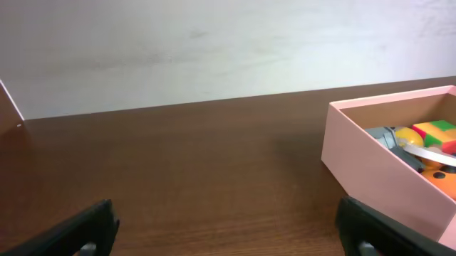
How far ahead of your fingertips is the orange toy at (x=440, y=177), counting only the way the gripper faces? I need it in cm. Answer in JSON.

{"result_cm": 11.6}

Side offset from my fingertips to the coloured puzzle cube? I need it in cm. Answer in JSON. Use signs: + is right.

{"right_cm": 29.7}

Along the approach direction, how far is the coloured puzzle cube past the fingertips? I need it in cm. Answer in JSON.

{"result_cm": 22.0}

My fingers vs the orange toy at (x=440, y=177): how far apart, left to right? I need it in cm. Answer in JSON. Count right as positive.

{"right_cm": 21.4}

